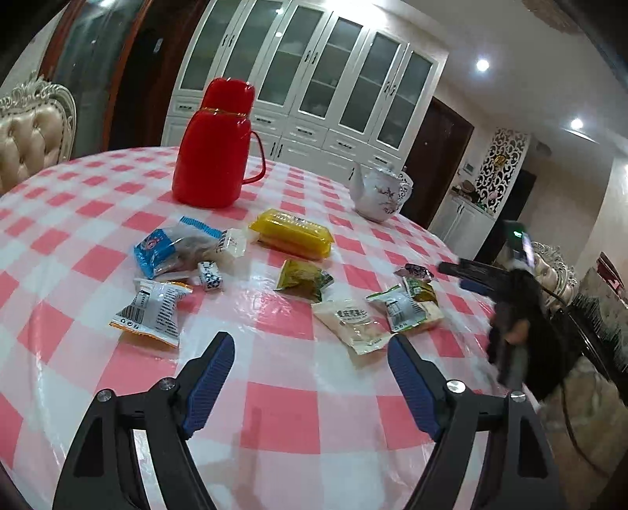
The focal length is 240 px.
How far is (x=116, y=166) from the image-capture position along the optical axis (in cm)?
42.7

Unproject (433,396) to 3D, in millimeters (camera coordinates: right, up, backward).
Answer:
(43, -44, -68)

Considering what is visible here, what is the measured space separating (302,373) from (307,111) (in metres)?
2.187

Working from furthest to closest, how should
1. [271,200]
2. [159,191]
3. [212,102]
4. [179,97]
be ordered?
[179,97] > [271,200] > [159,191] > [212,102]

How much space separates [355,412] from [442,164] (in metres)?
3.787

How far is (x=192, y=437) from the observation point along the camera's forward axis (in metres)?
0.115

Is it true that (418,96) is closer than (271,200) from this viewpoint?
No

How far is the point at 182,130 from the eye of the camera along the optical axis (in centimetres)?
174.3

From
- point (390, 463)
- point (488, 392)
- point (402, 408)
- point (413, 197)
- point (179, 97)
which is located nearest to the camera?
point (390, 463)

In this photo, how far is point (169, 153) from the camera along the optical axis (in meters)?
0.632

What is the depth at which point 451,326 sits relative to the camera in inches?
12.91

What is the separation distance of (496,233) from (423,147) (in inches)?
65.93

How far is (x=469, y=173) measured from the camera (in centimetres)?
286.6

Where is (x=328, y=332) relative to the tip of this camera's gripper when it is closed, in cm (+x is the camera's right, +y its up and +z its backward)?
(2.0, -2.9, -11.3)

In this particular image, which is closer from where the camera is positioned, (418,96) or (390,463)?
(390,463)

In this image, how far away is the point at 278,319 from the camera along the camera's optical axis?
0.768ft

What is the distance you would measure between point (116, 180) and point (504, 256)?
14.638 feet

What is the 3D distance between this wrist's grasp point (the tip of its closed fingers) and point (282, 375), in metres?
0.076

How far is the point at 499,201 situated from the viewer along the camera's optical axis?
2425mm

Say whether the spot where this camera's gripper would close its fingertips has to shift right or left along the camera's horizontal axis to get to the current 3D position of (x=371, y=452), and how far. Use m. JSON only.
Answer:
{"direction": "right", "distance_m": 0.048}

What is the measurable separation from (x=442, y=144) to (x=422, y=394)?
3795 mm

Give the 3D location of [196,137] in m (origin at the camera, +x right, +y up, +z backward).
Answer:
(-0.185, 0.217, -0.320)

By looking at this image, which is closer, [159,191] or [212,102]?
[212,102]

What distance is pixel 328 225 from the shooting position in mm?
495

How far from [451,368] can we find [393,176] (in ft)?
1.658

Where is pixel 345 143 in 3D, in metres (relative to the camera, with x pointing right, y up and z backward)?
(0.337, 1.162, -1.980)

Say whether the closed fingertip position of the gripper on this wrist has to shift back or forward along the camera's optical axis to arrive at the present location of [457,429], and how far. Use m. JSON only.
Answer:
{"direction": "back", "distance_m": 0.080}
